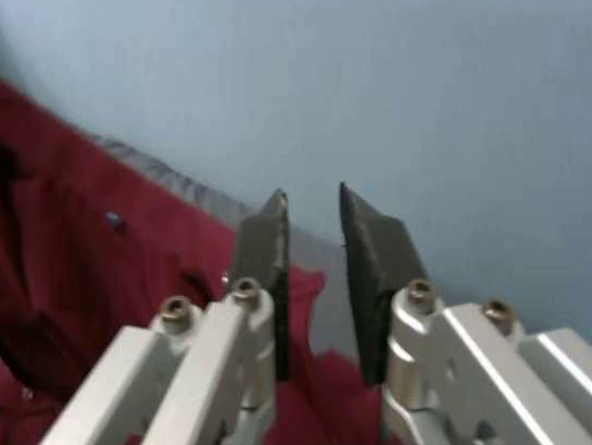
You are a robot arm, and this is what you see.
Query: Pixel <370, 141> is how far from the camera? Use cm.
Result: It's 56.4cm away.
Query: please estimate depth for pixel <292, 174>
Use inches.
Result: Maybe 26.5in.
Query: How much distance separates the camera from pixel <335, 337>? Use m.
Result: Around 0.518m.
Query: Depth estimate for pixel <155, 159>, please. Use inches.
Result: The camera is 35.8in from pixel <155, 159>.
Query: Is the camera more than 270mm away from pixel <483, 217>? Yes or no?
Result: yes
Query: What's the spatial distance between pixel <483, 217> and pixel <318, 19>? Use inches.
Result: ~12.9in
